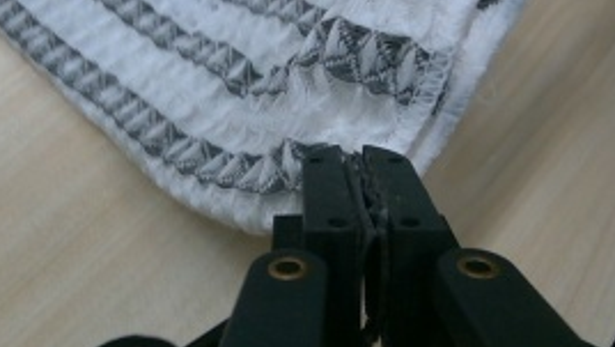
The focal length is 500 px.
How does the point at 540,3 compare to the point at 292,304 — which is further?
the point at 540,3

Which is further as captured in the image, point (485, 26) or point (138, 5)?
point (138, 5)

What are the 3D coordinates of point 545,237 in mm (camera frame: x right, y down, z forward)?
(77, 21, 160)

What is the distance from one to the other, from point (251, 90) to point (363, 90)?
0.276 feet

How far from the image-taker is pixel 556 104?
18.0cm

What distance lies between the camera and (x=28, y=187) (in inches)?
6.90

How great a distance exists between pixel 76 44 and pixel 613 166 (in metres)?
0.210

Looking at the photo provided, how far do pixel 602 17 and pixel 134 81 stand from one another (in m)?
0.190

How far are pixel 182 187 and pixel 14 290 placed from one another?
60 mm

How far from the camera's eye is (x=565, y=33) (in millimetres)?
195

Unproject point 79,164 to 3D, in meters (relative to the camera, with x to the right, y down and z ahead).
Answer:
(-0.082, -0.003, 0.179)

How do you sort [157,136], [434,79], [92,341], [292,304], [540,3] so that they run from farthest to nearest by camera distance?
[540,3] → [157,136] → [92,341] → [434,79] → [292,304]

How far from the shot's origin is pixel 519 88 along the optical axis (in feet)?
0.604

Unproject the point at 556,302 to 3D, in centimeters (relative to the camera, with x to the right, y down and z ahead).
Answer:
(7.6, 3.9, 15.2)

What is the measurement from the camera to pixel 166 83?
0.627 ft

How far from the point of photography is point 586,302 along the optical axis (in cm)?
15.1

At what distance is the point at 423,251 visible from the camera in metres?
0.071

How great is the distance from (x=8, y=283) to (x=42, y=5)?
0.124 metres

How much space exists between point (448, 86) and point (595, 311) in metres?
0.091

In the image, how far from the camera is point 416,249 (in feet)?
0.233

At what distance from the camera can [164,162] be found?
176 mm

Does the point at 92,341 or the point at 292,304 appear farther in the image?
the point at 92,341

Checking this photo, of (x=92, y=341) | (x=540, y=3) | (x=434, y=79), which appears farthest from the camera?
(x=540, y=3)
